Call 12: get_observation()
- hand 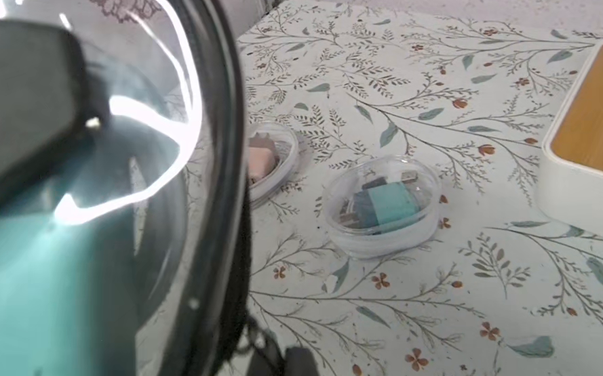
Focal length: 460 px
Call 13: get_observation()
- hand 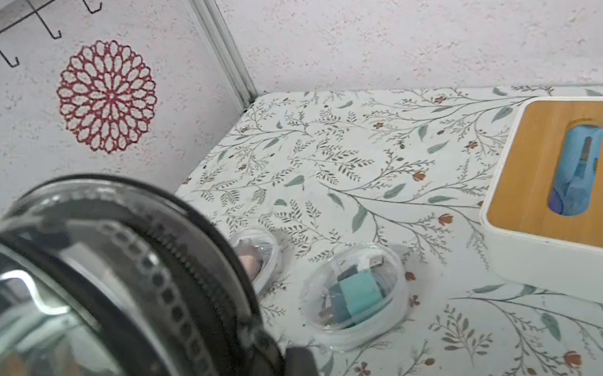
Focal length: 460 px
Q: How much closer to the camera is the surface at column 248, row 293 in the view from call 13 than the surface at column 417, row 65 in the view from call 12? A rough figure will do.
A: 48 cm
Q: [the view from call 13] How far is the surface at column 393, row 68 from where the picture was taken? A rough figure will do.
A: 73 cm
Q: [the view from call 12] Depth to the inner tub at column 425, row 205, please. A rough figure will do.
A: 39 cm
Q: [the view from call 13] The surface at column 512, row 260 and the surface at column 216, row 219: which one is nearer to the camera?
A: The surface at column 512, row 260
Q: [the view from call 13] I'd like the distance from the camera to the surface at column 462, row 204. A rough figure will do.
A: 51 cm
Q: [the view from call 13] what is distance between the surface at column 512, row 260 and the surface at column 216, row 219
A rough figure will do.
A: 39 cm
